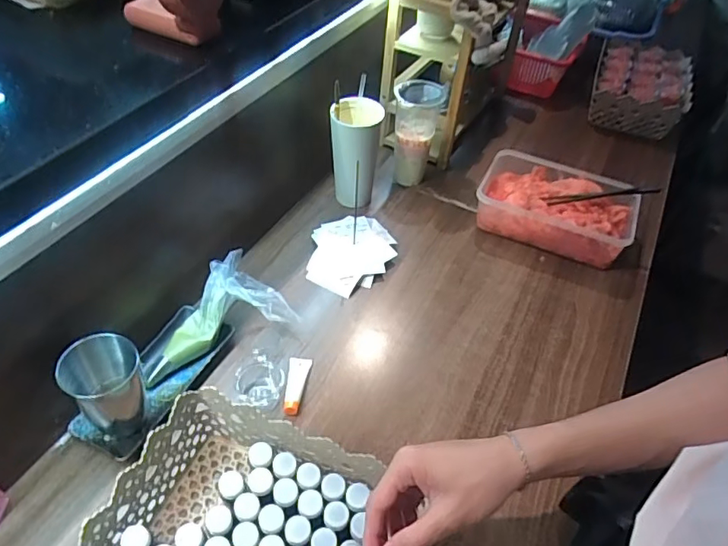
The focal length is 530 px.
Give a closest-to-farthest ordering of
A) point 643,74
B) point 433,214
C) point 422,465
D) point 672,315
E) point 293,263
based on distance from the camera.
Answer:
point 422,465 < point 293,263 < point 433,214 < point 643,74 < point 672,315

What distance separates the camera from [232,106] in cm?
65.3

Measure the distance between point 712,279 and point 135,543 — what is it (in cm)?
220.7

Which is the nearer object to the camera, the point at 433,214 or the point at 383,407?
the point at 383,407

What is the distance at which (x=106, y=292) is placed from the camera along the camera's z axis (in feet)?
2.057

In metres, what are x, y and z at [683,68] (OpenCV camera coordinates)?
(0.793, -0.507, 1.311)

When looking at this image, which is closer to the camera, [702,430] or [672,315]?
[702,430]

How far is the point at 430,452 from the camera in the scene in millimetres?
429

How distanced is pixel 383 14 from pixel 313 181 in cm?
35.9

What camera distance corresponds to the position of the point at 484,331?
2.581 feet

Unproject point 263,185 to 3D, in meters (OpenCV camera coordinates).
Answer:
(-0.161, -0.140, 0.849)

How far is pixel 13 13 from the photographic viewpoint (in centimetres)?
62.4

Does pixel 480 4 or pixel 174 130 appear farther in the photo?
pixel 480 4

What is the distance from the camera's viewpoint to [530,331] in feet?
2.590

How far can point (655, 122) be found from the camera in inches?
47.24

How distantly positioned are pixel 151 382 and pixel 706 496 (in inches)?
23.40

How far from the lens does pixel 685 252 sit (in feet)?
6.602

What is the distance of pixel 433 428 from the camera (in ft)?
2.201

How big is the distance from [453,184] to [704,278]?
153.2cm

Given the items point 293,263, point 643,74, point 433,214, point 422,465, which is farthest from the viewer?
point 643,74

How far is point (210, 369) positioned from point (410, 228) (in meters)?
0.419

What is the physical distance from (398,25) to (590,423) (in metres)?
0.820

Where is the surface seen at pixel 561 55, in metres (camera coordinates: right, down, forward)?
(0.487, -0.536, 1.300)
